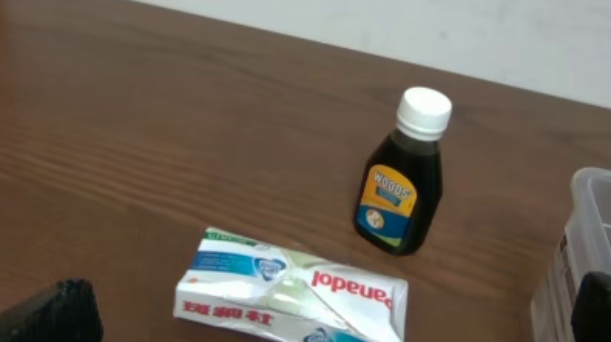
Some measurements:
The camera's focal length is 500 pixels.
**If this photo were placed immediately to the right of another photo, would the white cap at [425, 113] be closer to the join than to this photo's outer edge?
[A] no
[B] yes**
[A] no

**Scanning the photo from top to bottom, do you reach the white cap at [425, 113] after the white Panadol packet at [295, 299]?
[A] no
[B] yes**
[A] no

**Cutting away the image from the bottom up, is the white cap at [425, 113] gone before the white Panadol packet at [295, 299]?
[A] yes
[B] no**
[B] no

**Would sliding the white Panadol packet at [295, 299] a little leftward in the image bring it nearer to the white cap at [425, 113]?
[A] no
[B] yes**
[A] no

